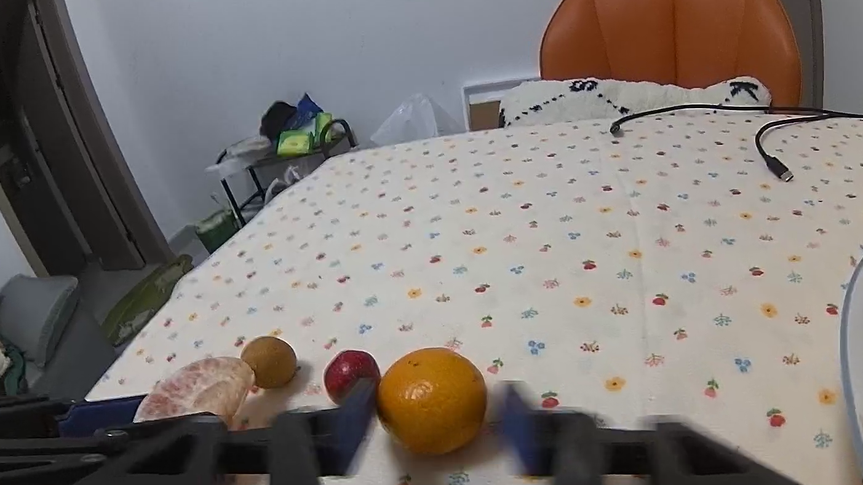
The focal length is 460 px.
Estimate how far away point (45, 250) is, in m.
2.439
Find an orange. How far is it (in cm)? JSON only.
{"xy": [432, 394], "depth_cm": 14.4}
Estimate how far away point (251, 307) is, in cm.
28.1
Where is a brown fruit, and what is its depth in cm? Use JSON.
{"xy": [272, 361], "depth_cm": 20.3}
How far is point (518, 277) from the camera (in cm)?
23.6
